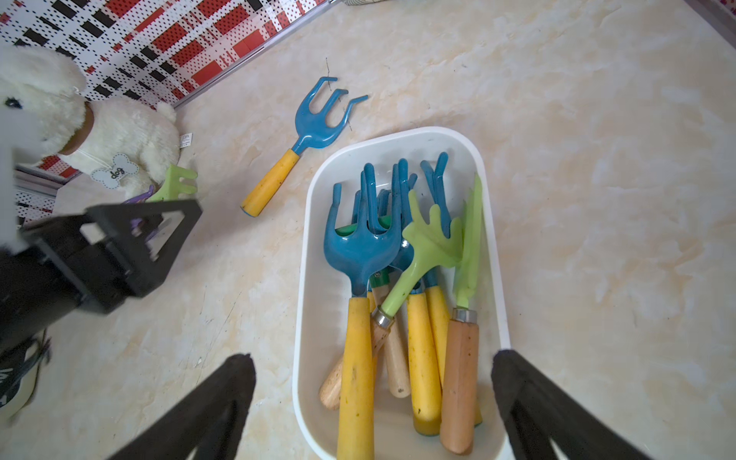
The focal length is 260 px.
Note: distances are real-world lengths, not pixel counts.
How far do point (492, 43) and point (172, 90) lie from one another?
64.7 centimetres

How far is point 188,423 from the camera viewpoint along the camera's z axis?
6.9cm

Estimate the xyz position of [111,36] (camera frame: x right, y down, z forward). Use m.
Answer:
(-0.464, -0.317, 0.459)

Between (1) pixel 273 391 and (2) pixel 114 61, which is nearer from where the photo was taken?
(1) pixel 273 391

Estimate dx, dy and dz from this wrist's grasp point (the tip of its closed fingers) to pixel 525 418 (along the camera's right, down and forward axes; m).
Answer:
(0.047, 0.004, -0.017)

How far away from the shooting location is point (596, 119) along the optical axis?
24.5cm

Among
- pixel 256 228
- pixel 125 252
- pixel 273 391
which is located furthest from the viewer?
pixel 256 228

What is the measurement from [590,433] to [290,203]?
0.343 metres

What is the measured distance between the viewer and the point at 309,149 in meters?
0.370

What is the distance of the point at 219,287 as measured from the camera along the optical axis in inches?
14.06

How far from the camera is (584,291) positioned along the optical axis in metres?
0.212

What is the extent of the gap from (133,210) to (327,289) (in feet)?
0.552

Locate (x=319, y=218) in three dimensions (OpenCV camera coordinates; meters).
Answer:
(-0.053, -0.008, 0.266)

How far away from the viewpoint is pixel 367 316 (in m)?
0.204

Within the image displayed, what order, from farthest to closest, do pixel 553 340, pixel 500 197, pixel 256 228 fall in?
pixel 256 228, pixel 500 197, pixel 553 340

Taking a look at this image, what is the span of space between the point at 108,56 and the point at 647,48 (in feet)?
2.660

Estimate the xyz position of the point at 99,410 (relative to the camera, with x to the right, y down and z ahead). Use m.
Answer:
(-0.397, 0.251, 0.376)

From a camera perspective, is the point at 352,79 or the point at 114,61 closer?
the point at 352,79

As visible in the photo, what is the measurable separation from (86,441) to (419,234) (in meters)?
0.553

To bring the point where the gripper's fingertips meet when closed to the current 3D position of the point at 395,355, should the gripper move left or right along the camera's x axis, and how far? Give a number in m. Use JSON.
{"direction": "right", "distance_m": 0.021}

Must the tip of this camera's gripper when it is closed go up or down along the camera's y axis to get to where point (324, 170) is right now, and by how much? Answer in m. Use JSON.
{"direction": "up", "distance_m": 0.103}

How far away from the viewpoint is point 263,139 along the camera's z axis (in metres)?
0.411

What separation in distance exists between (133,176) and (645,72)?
0.685 metres

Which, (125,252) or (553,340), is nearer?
(125,252)

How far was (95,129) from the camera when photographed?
38.1 cm

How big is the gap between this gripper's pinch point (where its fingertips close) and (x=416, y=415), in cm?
14.7

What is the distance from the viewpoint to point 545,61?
0.279 metres
